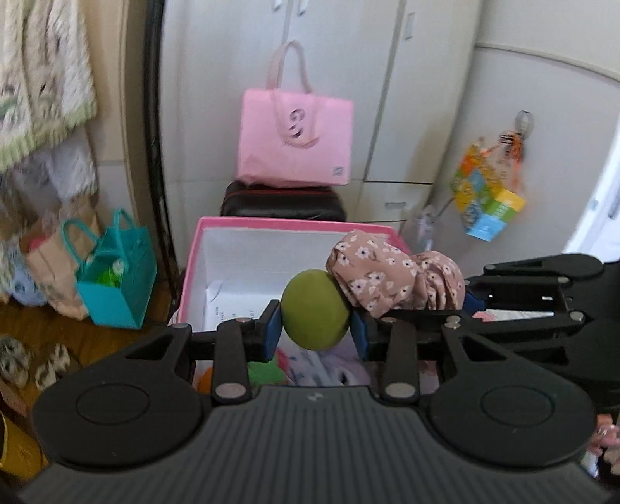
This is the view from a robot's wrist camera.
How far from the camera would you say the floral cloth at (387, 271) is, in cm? The camera is 12.0 centimetres from the floral cloth at (387, 271).
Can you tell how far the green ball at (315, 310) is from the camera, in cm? The green ball at (315, 310) sits about 12.4 centimetres away.
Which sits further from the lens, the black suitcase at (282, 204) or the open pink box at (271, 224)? The black suitcase is further away.
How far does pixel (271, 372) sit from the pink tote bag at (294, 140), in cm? Roughly 67.8 centimetres in a straight line.
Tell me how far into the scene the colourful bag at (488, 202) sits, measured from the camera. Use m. About 0.730 metres from the camera.
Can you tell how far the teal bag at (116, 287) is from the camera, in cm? Estimated at 64.3 centimetres.
